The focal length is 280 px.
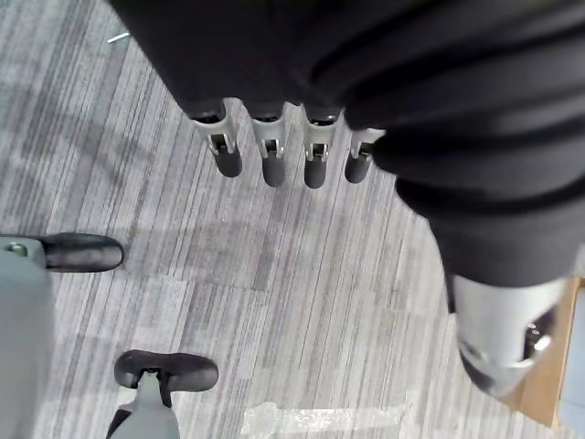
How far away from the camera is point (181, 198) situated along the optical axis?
0.54m

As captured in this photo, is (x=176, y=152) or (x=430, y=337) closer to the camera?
(x=176, y=152)

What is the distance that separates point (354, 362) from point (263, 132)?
26.41 inches

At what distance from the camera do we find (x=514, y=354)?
0.253 ft

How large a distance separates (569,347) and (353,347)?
0.78 meters

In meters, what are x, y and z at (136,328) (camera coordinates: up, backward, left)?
(-0.165, -0.528, 0.302)

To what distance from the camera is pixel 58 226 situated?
18.77 inches

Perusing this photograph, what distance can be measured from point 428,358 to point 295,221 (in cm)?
55.7

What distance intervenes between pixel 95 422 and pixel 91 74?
0.61 meters

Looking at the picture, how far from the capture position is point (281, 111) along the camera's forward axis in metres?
0.13

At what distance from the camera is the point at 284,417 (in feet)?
2.09

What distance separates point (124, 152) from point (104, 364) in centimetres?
38.2

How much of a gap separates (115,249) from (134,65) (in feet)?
1.08

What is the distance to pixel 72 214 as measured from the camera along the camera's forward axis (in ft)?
1.58

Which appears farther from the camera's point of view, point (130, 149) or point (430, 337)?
point (430, 337)

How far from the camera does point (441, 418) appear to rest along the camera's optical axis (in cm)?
85.8

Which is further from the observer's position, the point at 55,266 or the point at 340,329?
the point at 340,329

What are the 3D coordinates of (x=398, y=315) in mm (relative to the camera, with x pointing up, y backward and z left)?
(-200, -743, -255)

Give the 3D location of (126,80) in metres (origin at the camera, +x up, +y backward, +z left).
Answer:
(0.280, -0.500, 0.306)

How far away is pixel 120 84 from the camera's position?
49.6cm

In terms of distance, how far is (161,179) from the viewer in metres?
0.52
